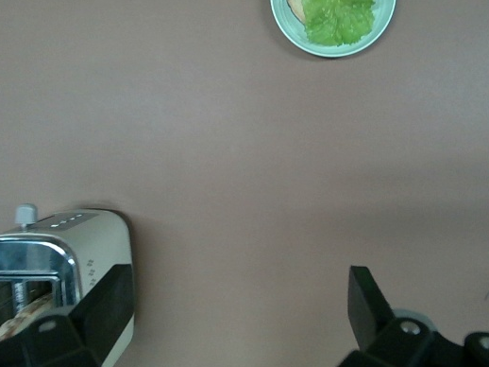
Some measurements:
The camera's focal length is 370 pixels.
Need the left-right offset of the toaster at 43,284 wrt the fingertips. No need to be exact.
Answer:
Lining my fingers up with the toaster at 43,284 takes a sideways move of 11 in to the left.
Given the gripper's current pointing direction, how far ahead of the fingertips is the toaster at 43,284? No need to be exact.
Answer:
Projected onto the approach axis, the distance from the fingertips to the toaster at 43,284 comes to 12 in.
